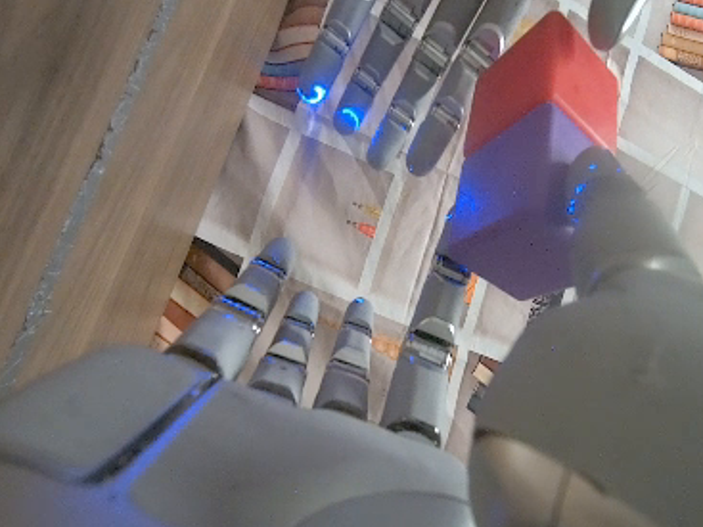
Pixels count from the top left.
Tell me whether the surface at (516, 200) is closer to the camera than the surface at (6, 278). Reply YES or NO.
YES

Tell me if the surface at (343, 217) is farther away than the surface at (546, 91). Reply YES or NO.
YES

Which is at less depth: the surface at (577, 474) or the surface at (110, 104)?
surface at (577, 474)

In this picture, how far from the camera is the surface at (156, 309)? Measure in cm.
49.7

Straight-line distance, the surface at (516, 200) to the surface at (343, 217)? Measure in cm.
45.7

In the actual world, the surface at (577, 474) is how far from the surface at (546, 91)? Measure in cm.
12.2

